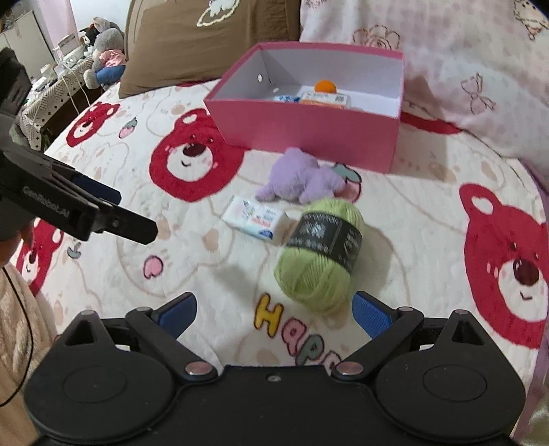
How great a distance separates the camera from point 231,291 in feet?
0.99

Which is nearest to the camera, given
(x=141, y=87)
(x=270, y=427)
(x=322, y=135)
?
(x=270, y=427)

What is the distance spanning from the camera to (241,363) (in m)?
0.25

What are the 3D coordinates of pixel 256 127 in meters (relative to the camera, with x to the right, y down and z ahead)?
(-0.027, -0.167, 0.362)

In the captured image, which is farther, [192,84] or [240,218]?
[192,84]

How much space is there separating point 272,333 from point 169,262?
0.17m

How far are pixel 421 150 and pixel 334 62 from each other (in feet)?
0.76

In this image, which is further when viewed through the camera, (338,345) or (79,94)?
(79,94)

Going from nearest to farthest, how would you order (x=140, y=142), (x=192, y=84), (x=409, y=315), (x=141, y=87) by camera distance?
1. (x=409, y=315)
2. (x=140, y=142)
3. (x=192, y=84)
4. (x=141, y=87)

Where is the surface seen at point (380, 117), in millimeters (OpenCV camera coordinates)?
(124, -139, 256)

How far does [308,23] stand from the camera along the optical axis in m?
0.40

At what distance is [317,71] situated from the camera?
424 mm

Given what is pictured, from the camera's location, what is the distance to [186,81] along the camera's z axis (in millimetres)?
583

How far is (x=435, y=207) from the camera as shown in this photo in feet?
0.96

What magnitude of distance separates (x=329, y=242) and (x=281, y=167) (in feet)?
0.51

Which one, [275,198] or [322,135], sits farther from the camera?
[275,198]

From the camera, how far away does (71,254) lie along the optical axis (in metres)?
0.38

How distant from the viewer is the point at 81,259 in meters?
0.37

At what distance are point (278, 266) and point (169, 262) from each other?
170 mm

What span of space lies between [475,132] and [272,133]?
1.200 feet

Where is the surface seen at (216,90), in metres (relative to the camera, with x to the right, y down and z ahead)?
(-0.093, -0.240, 0.361)

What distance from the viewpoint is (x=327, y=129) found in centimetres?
31.1

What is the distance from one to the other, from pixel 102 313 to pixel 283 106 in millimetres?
394
